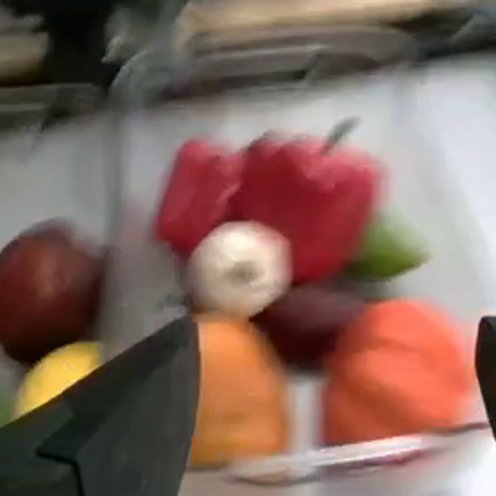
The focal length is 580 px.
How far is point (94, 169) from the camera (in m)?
0.44
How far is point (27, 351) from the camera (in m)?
0.28
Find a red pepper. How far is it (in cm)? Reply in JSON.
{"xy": [203, 181], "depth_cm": 31.9}
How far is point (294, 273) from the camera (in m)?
0.29
